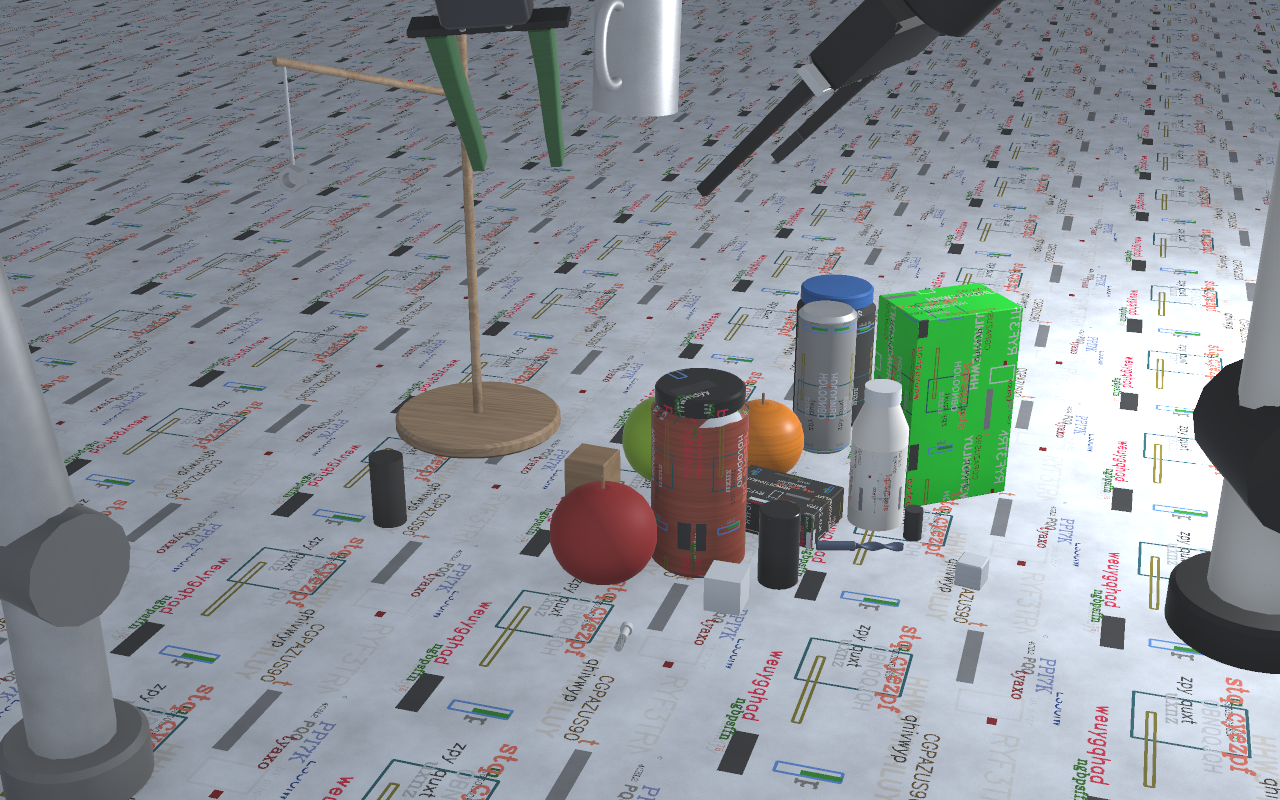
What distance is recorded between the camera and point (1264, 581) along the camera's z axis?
3.569 ft

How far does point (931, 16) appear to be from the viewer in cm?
86.4

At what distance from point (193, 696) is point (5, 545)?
0.743 feet

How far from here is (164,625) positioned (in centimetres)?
114.8

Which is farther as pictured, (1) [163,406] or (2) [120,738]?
(1) [163,406]

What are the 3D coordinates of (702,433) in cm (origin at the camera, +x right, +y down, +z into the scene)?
(4.7, 2.5, 115.7)

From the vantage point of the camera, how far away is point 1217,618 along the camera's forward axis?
109.2 cm

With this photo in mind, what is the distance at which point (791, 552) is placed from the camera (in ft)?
3.889

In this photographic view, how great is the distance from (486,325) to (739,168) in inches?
30.07

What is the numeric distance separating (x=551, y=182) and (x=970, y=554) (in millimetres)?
1241

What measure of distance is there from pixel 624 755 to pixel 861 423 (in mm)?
386

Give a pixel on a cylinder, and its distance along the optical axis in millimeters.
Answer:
(779, 544), 1180 millimeters

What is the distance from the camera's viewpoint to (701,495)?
3.863ft

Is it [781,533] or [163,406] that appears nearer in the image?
[781,533]

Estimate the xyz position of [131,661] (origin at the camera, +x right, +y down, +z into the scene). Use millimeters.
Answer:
(-363, 187, 1103)

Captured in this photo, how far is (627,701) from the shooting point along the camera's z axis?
105.7 cm

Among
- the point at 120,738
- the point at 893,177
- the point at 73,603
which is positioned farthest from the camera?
the point at 893,177

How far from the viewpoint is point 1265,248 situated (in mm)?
1029
